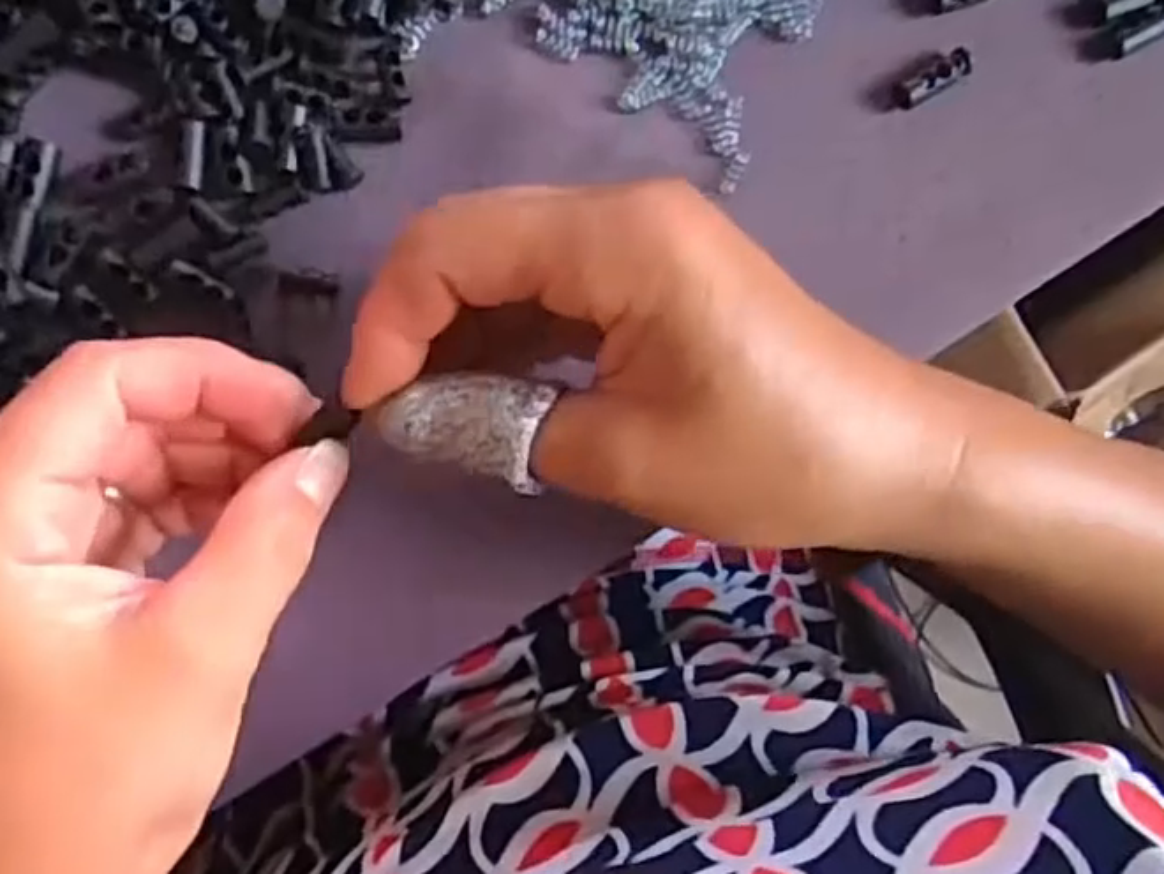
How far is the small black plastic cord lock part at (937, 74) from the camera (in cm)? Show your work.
Edges: (893, 100), (971, 54)
True size ≈ 2.7 cm
Size in pixels = √((971 - 893)² + (100 - 54)²) = 91 px
Focal length ≈ 1060 px
Distance from the camera = focal length · true size / size in pixels = 1060 · 2.7 / 91 = 31.5 cm
